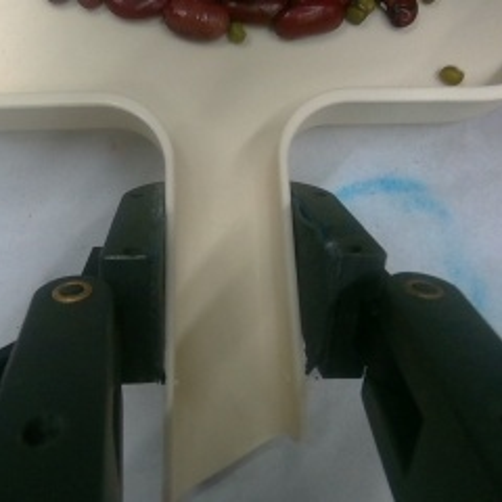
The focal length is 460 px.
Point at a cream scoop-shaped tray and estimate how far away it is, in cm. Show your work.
Pixel: (7, 63)
Edges: (217, 42), (217, 469)
Size in the image = 469 - 42 = 427 px
Physical size ≈ 9.6 cm
Depth = focal length · physical size / size in the image = 460 · 9.6 / 427 = 10.3 cm
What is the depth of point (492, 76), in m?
0.11
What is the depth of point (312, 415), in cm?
10.7
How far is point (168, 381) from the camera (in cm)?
8.6
